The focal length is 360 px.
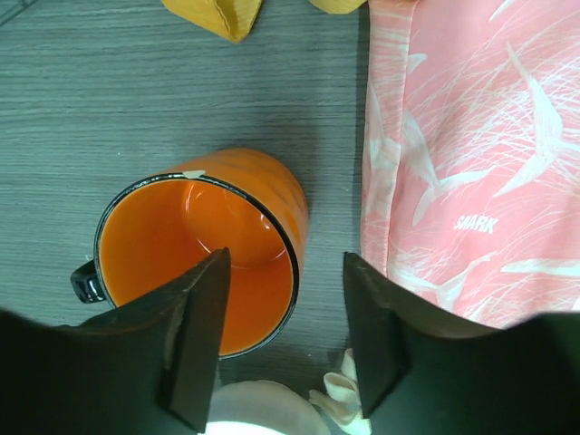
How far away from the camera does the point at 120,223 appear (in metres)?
0.15

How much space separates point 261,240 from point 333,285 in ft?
0.19

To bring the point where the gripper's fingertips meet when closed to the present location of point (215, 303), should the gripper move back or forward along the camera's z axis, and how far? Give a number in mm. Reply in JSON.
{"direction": "back", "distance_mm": 28}

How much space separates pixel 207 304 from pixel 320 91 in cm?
13.7

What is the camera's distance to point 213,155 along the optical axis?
0.591ft

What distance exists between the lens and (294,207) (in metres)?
0.17

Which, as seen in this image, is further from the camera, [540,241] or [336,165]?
[336,165]

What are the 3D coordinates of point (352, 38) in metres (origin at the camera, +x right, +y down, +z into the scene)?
(0.032, -0.094, 0.186)

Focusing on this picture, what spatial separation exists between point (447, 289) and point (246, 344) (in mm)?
103

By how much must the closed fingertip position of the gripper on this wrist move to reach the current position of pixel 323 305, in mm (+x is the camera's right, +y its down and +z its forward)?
(25, 43, 93)

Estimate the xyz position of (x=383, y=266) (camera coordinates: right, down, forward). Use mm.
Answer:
(49, 26, 188)

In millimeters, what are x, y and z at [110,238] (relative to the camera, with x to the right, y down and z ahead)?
(-77, 9, 150)

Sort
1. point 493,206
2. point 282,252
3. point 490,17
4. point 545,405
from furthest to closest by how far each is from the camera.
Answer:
1. point 282,252
2. point 493,206
3. point 490,17
4. point 545,405

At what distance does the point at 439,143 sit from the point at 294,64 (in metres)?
0.09

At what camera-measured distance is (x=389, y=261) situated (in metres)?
0.18

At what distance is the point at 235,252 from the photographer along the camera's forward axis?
233 mm

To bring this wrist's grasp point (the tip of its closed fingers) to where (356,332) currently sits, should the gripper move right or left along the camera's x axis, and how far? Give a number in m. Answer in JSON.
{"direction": "right", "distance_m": 0.024}

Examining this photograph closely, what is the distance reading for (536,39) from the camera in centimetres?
14.0

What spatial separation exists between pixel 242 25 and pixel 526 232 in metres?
0.17

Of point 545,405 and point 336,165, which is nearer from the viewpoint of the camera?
point 545,405

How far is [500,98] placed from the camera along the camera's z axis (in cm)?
14.7

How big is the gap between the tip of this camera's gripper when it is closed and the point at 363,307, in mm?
50

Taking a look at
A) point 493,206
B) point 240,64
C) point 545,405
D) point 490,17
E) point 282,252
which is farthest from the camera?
point 282,252

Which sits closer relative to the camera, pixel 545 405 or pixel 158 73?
pixel 545 405

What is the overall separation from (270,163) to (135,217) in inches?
2.92

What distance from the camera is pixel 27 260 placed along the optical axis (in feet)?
0.87

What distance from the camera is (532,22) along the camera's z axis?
0.14m
